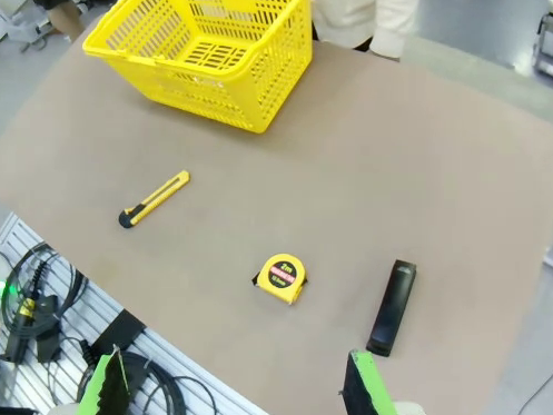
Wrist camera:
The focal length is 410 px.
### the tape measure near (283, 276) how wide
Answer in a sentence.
In reality, the tape measure near (283, 276) is 58 millimeters wide.

